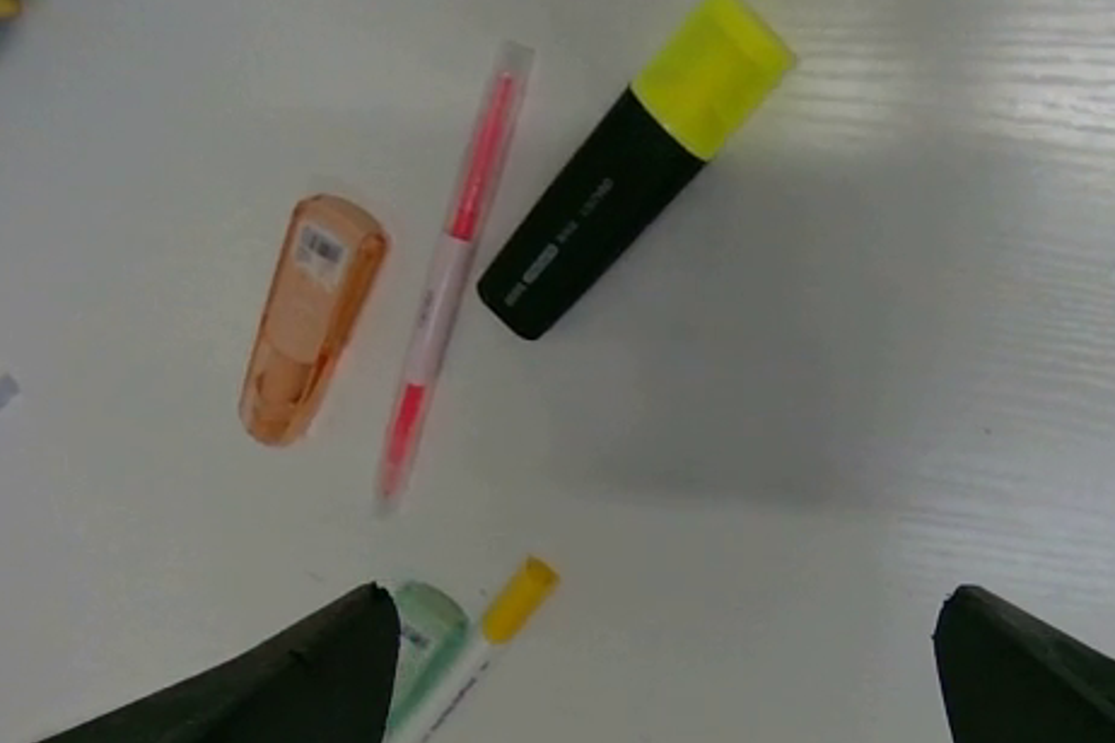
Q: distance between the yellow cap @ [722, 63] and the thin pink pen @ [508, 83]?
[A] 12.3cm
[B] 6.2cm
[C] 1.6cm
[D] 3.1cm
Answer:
[B]
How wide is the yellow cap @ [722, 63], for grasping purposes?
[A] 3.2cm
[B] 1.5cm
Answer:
[A]
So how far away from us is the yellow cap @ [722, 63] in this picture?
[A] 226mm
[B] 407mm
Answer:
[A]
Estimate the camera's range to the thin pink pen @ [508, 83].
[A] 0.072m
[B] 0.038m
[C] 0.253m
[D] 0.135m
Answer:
[C]
